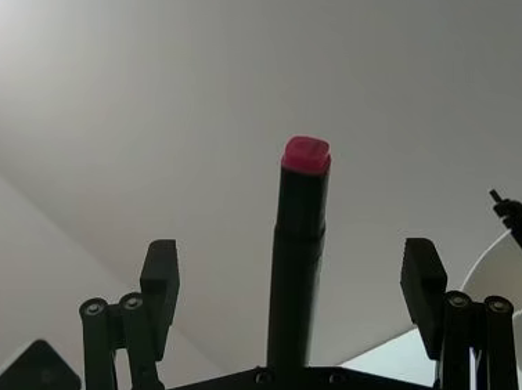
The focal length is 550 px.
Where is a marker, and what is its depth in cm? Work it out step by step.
Location: (298, 244)
Opposite edges: (273, 250), (320, 255)
Apparent size = √((320 − 273)² + (255 − 250)²) = 47 px
Real size ≈ 1.3 cm
Distance from the camera = focal length × real size ÷ apparent size = 550 × 1.3 ÷ 47 = 15.2 cm
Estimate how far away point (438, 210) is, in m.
0.543
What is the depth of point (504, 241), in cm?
33.0
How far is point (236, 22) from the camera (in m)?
0.543
